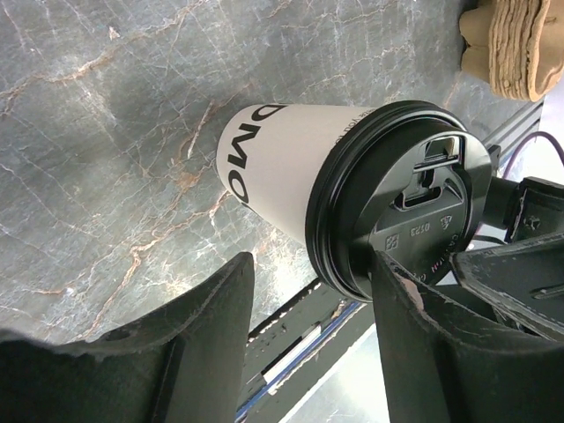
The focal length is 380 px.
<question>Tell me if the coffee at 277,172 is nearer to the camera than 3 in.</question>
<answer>No</answer>
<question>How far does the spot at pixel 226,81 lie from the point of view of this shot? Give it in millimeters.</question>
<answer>Depth: 213 mm.</answer>
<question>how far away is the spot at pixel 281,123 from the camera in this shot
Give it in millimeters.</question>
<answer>I'd estimate 183 mm.</answer>
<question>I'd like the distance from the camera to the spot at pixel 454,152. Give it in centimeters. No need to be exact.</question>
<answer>Maybe 15 cm.</answer>
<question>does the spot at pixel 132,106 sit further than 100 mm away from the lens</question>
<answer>Yes</answer>
